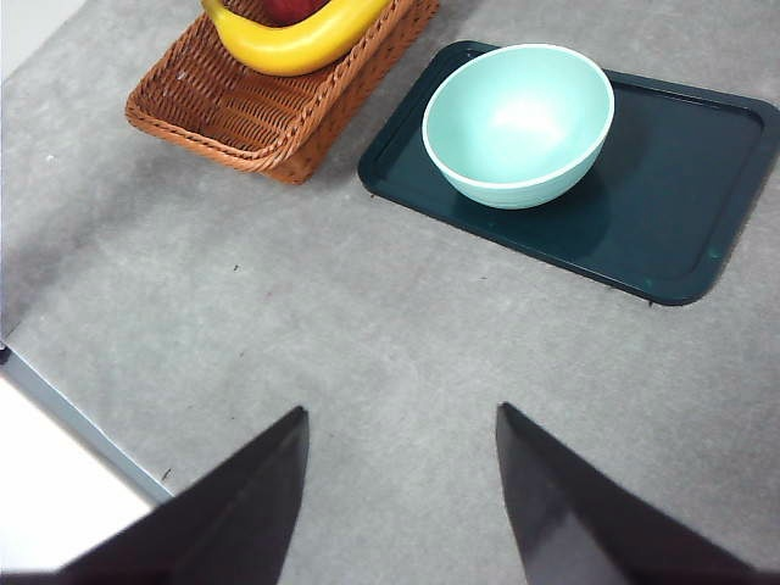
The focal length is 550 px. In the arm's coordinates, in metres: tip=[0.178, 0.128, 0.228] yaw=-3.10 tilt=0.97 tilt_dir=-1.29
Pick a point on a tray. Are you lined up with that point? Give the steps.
Tray: pixel (658, 207)
Spot straight below the gripper: (523, 545)
Gap right in the image: about 0.108 m
Gap up in the image: about 0.195 m
Image right, in the arm's axes = (cos(yaw), sin(yaw)) = (cos(-3.10), sin(-3.10)) = (-0.999, -0.042)
Image up, in the arm's axes = (-sin(yaw), cos(yaw)) = (0.042, -0.999)
Move = gap right * image right + gap up * image up = 0.108 * (-0.999, -0.042) + 0.195 * (0.042, -0.999) = (-0.100, -0.199) m
Goal = tip + move = (0.178, 0.128) + (-0.100, -0.199) = (0.078, -0.071) m
Distance to move = sqrt((-0.100)^2 + (-0.199)^2) = 0.223 m
Lined up (within 0.02 m)? 0.223 >= 0.02, so no
